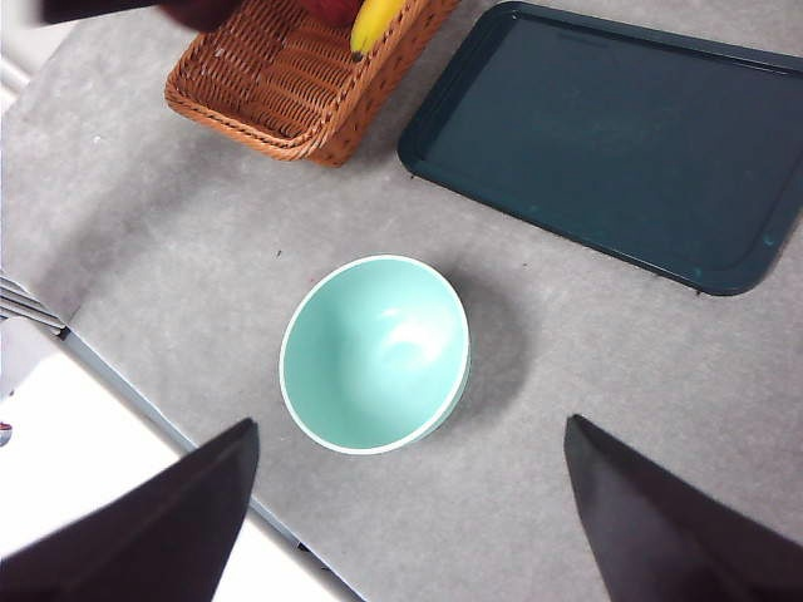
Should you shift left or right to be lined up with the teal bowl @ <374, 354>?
Left.

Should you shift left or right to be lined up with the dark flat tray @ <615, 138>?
Right.

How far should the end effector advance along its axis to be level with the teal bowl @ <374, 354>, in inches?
Around 9.5 in.

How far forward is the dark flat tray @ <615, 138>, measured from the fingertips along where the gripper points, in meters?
Around 0.288 m.

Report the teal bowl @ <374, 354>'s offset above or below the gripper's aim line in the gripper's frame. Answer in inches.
4.0 in down.

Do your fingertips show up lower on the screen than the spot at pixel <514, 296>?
Yes.

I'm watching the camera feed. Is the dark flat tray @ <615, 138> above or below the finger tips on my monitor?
Above.

